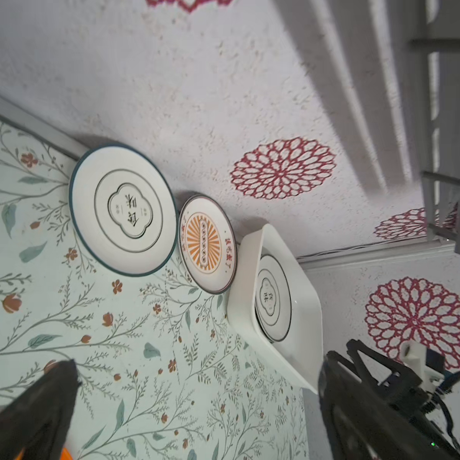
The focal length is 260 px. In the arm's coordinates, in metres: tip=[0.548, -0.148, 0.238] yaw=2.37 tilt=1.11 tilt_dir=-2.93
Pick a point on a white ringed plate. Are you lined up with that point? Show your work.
White ringed plate: pixel (122, 205)
Going straight down, the gripper lands at: (3, 355)
Offset right in the picture ~ 0.102 m
Offset up in the picture ~ 0.182 m
Picture right, in the arm's axes = (cos(yaw), sin(yaw)) = (cos(2.37), sin(2.37)) = (-0.717, 0.697)
Picture up, in the arm's axes = (-sin(yaw), cos(yaw)) = (-0.697, -0.717)
Move = offset right * picture right + offset up * picture up = 0.102 * (-0.717, 0.697) + 0.182 * (-0.697, -0.717) = (-0.200, -0.059) m
Target = tip + move = (0.548, -0.148) + (-0.200, -0.059) = (0.348, -0.207) m
Distance to move = sqrt((-0.200)**2 + (-0.059)**2) = 0.209 m
Lined up (within 0.02 m)? 0.209 >= 0.02, so no
